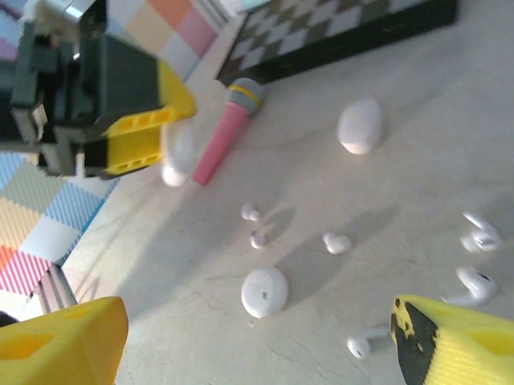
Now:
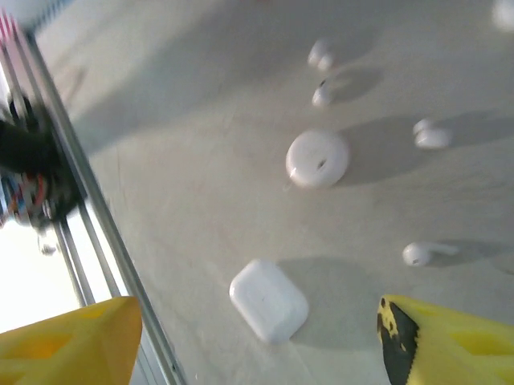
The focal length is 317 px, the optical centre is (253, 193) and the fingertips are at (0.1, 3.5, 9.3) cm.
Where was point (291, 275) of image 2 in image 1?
out of view
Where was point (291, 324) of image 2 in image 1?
out of view
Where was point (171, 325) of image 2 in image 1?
out of view
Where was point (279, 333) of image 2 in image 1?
out of view
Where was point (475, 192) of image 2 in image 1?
[383, 274]
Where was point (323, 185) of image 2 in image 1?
[274, 311]
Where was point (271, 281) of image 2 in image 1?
out of view
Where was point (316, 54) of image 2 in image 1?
[244, 214]
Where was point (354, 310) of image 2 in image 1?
out of view
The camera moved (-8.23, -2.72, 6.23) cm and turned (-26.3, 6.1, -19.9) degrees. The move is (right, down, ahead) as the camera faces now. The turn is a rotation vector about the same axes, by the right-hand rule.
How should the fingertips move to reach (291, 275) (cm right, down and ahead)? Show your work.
In image 1: out of view, so can't triangulate
Estimated depth ≈ 24.6 cm
Right of the camera = (x - centre x) * depth / focal length = (291 - 253) * 24.6 / 317 = 2.9 cm
Down from the camera = (y - centre y) * depth / focal length = (275 - 193) * 24.6 / 317 = 6.4 cm
Offset = (right, down, depth) - fingertips = (2.9, 6.4, 24.6) - (0.1, 3.5, 9.3) = (2.8, 2.9, 15.3) cm
Would the fingertips close on that exact spot? no
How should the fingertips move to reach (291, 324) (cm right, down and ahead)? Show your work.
In image 1: out of view, so can't triangulate
Estimated depth ≈ 22.9 cm
Right of the camera = (x - centre x) * depth / focal length = (291 - 253) * 22.9 / 317 = 2.7 cm
Down from the camera = (y - centre y) * depth / focal length = (324 - 193) * 22.9 / 317 = 9.5 cm
Offset = (right, down, depth) - fingertips = (2.7, 9.5, 22.9) - (0.1, 3.5, 9.3) = (2.6, 6.0, 13.6) cm
Would the fingertips close on that exact spot? no
